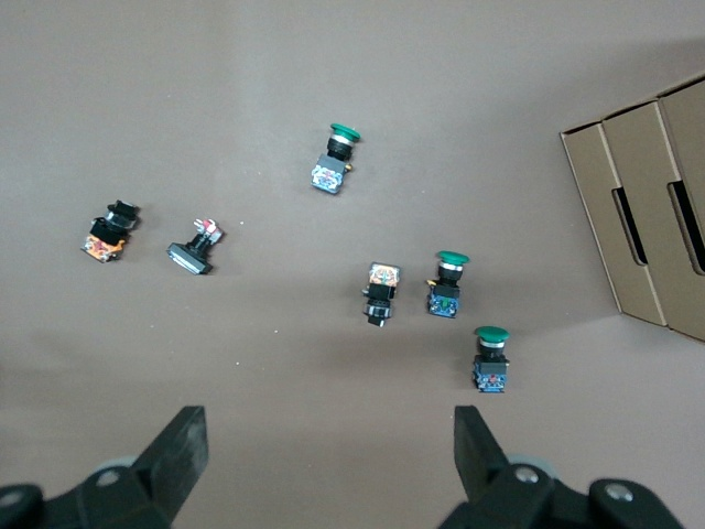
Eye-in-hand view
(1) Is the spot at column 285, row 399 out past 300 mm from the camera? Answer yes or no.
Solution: Yes
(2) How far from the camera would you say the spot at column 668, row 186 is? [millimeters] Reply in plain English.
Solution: The range from the camera to the spot at column 668, row 186 is 380 mm.
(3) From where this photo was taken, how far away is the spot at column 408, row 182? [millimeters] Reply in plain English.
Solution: The range from the camera to the spot at column 408, row 182 is 528 mm.
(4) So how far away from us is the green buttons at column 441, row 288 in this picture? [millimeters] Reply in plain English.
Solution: Along the camera's viewing axis, the green buttons at column 441, row 288 is 520 mm out.
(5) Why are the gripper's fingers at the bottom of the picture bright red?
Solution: They aren't red; the gripper's fingers are black.
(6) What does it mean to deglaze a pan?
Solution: Loosening browned bits with liquid
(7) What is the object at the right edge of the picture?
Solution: A brown cardboard box
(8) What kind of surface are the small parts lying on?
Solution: They are scattered on a plain, smooth grey surface.
